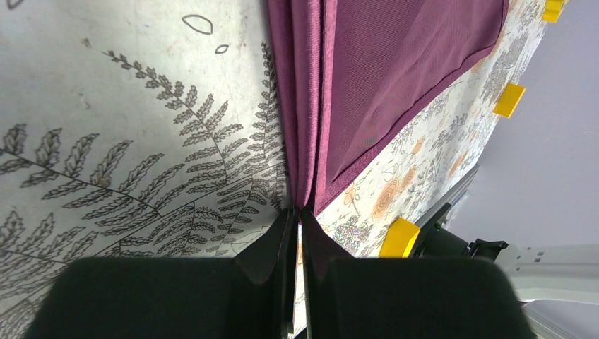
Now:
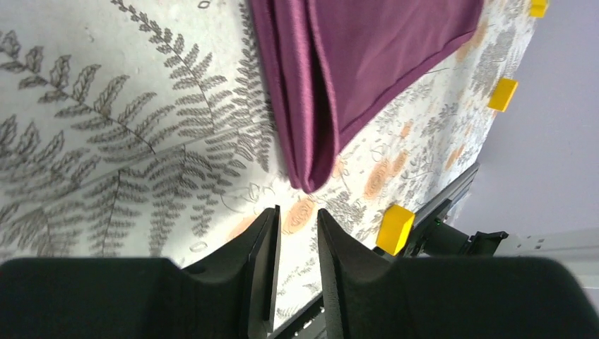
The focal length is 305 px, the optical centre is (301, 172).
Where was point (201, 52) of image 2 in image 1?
[216, 102]
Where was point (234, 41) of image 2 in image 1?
[254, 84]
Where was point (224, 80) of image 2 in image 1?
[241, 127]
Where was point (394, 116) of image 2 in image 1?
[408, 135]
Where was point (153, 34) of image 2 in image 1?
[162, 89]
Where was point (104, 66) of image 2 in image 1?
[102, 134]
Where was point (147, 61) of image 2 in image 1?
[154, 120]
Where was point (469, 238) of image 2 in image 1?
[468, 245]
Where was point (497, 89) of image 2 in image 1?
[504, 94]
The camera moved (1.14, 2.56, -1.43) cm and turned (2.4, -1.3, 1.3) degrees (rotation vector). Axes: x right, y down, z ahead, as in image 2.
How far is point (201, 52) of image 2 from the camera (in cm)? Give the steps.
Same point in image 1: (216, 102)
Lens distortion: small
Corrected for the turn = (216, 102) rotated by (-2.4, 1.3, -1.3) degrees = (223, 118)
Parallax in y = 118 - 52 = 66 px
Pixels from centre = 118 - 172 = -54 px
Depth = (focal length * move down - pixels from centre * move ahead) / parallax = (305 * 2.56 - (-54) * (-1.43)) / 66 = (780.8 - 77.22) / 66 = 703.58 / 66 = 10.7 cm
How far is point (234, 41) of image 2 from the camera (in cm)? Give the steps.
Same point in image 1: (254, 84)
Lens distortion: small
Corrected for the turn = (254, 84) rotated by (-2.4, 1.3, -1.3) degrees = (260, 99)
Parallax in y = 99 - 41 = 58 px
Pixels from centre = 99 - 172 = -73 px
Depth = (focal length * move down - pixels from centre * move ahead) / parallax = (305 * 2.56 - (-73) * (-1.43)) / 58 = (780.8 - 104.39) / 58 = 676.41 / 58 = 11.7 cm
